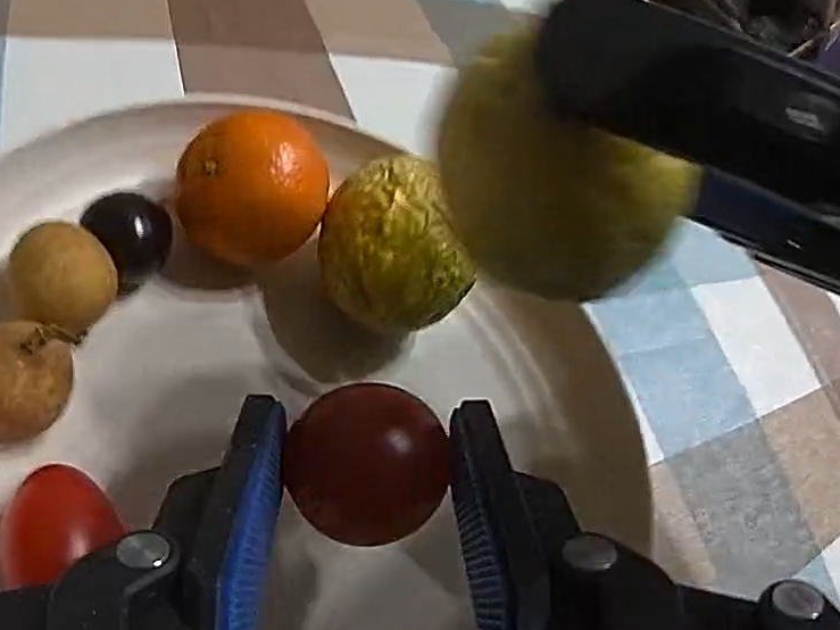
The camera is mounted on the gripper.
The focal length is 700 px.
> If one arm comes in from the left edge of the photo and another from the right, which arm is farther from the orange at [256, 173], left or right?
right
> If the tomato at [59, 516] drifted to the left in the image and the orange at [256, 173] didn't move, would the two get closer horizontally?
no
> Suppose a coordinate system puts the large yellow-green fruit at [394, 259] at a lower x than the tomato at [59, 516]. Toward which image side, right or left, does x increase?
left
> Which of the orange at [256, 173] or the tomato at [59, 516] would a ball rolled straight from the camera at constant speed hit first, if aimed at each in turn?
the tomato
> Suppose a depth sensor's output is colored so far things are bright and near things are dark. Which of the orange at [256, 173] or the tomato at [59, 516] shows up brighter?
the orange
